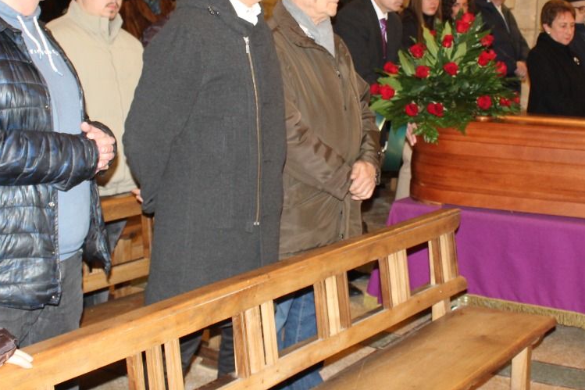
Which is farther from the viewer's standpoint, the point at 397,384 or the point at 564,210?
the point at 564,210

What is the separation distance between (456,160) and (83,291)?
202 cm

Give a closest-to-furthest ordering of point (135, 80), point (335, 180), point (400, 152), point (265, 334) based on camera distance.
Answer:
point (265, 334), point (335, 180), point (135, 80), point (400, 152)

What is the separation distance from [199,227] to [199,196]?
9cm

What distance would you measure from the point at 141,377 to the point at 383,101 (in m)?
2.50

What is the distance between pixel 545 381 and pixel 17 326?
7.40ft

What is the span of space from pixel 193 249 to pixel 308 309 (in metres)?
0.67

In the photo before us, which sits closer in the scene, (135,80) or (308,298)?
(308,298)

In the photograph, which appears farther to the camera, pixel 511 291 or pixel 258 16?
pixel 511 291

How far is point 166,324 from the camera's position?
7.46 feet

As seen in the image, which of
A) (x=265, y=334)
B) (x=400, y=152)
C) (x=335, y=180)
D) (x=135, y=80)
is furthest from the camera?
(x=400, y=152)

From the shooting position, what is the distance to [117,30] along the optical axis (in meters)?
4.15

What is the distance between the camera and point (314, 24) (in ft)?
11.1

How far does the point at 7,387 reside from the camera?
6.29 feet

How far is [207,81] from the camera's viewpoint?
283 centimetres

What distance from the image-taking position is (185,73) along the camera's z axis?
280 centimetres

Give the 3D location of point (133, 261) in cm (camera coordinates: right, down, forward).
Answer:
(-60, 25, 394)

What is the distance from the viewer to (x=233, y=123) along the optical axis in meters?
2.85

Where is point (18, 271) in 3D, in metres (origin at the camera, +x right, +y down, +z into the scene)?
(-0.63, 0.17, 2.42)

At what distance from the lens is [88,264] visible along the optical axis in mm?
3585

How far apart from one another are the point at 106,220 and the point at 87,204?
1081 mm

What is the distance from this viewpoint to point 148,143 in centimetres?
283

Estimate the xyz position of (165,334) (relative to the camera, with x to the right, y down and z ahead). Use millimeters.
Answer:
(-277, 301, 2276)
